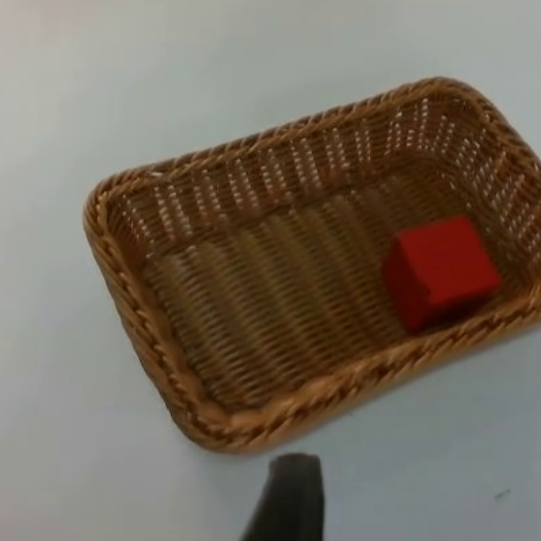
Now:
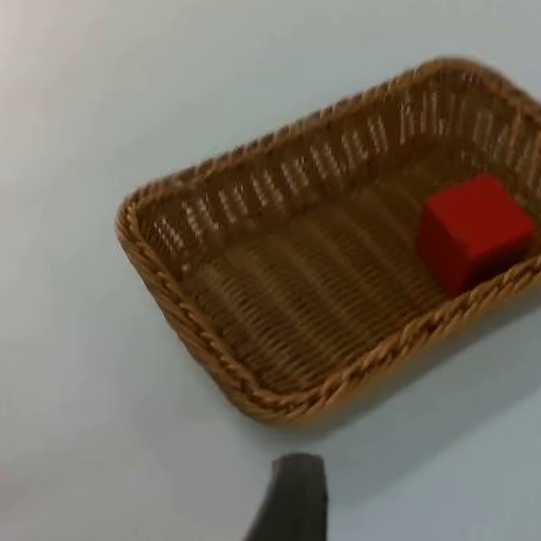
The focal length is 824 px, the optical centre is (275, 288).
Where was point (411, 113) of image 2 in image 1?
[399, 128]
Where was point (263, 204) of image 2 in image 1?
[237, 201]
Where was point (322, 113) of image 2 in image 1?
[310, 120]
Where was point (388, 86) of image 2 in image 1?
[381, 99]
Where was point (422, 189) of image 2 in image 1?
[397, 207]
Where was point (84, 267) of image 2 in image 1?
[46, 237]
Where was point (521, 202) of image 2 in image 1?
[491, 237]
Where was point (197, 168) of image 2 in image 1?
[175, 162]
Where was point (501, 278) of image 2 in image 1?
[457, 330]
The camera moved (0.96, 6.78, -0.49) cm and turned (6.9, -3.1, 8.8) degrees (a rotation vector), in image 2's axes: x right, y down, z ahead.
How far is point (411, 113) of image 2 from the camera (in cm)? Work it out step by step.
Match in image 1: (399, 128)
Lens distortion: small
Corrected for the turn = (399, 128) rotated by (-6.9, 3.1, -8.8) degrees = (424, 208)
Parallax in y = 208 - 113 = 95 px
Pixels from centre = 208 - 288 = -80 px
Depth = (focal length × move down - pixels from centre × move ahead) / parallax = (824 × 6.78 - (-80) × (-0.49)) / 95 = (5586.72 - 39.2) / 95 = 5547.52 / 95 = 58.4 cm
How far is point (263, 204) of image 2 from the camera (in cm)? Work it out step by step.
Match in image 1: (237, 201)
Lens distortion: small
Corrected for the turn = (237, 201) rotated by (-6.9, 3.1, -8.8) degrees = (276, 304)
Parallax in y = 304 - 204 = 100 px
Pixels from centre = 304 - 288 = 16 px
Depth = (focal length × move down - pixels from centre × move ahead) / parallax = (824 × 6.78 - 16 × (-0.49)) / 100 = (5586.72 - (-7.84)) / 100 = 5594.56 / 100 = 55.9 cm
